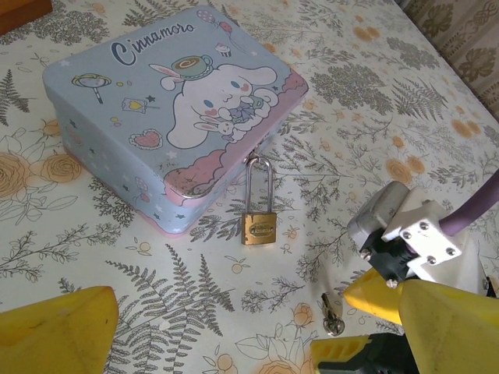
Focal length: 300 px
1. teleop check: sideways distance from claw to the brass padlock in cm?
0.3 cm to the right
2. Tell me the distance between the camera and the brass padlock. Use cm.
about 25.2 cm
